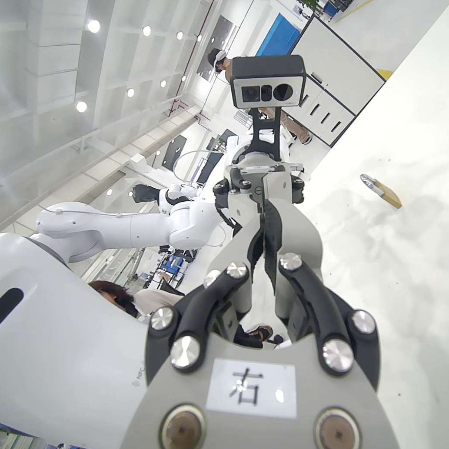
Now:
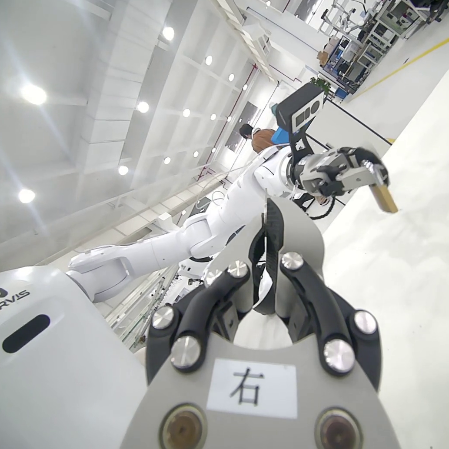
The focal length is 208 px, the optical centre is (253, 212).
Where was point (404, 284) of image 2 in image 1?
[380, 241]
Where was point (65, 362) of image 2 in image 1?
[50, 330]
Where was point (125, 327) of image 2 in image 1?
[116, 268]
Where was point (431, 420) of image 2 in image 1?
[395, 370]
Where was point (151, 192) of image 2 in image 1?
[118, 131]
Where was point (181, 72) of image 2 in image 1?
out of view
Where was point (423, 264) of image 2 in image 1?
[402, 223]
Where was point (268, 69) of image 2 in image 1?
out of view
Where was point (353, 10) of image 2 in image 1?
out of view
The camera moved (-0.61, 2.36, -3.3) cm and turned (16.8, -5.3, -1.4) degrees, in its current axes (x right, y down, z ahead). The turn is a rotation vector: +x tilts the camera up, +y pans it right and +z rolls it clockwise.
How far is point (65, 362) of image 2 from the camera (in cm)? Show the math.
Same point in image 1: (50, 330)
Lens distortion: too large to triangulate
Estimated depth ≈ 29.5 cm
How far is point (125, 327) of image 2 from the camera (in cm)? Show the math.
Same point in image 1: (116, 268)
Lens distortion: too large to triangulate
Estimated depth ≈ 466.7 cm
